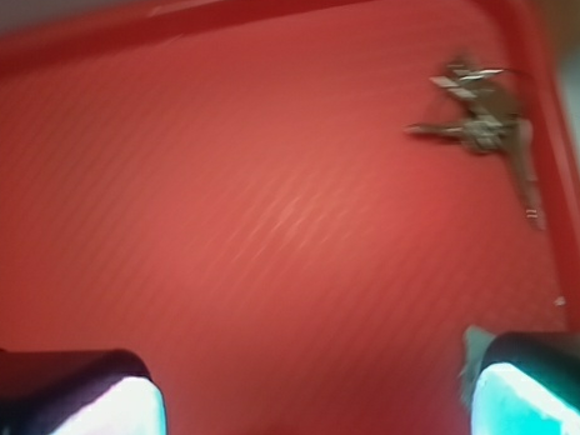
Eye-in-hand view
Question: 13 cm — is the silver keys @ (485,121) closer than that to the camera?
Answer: No.

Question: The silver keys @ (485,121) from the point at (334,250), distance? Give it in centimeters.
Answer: Approx. 10.7 cm.

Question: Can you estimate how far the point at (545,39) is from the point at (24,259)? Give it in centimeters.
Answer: Approx. 31.3 cm.

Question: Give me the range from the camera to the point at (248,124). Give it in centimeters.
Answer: Approx. 23.6 cm.

